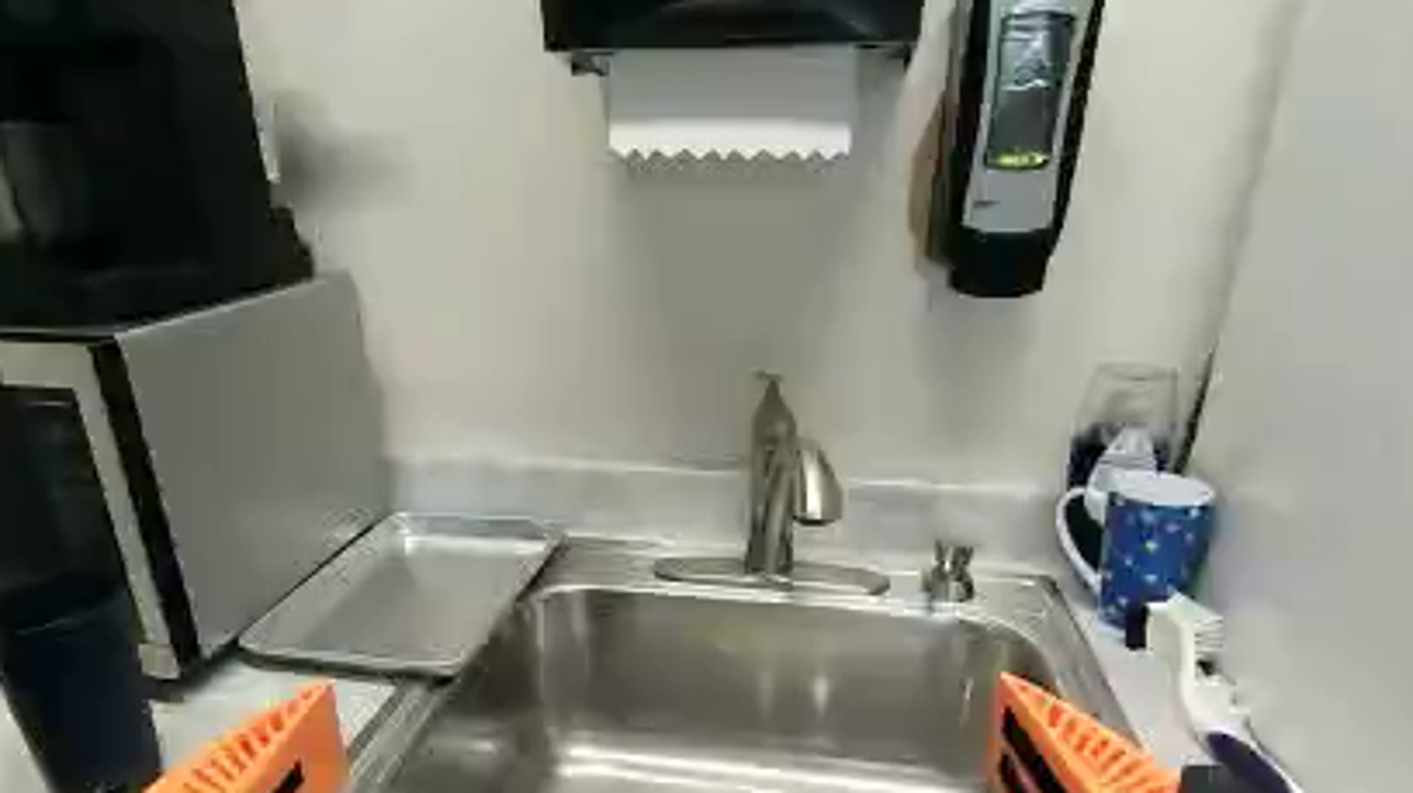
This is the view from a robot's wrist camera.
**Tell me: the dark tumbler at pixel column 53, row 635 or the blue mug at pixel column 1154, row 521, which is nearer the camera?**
I'd say the dark tumbler.

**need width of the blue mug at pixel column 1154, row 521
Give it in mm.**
It's about 153mm across.

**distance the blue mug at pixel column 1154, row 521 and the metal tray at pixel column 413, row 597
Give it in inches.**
My estimate is 29.4in.

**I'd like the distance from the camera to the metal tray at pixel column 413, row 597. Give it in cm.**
Depth: 91.0cm.

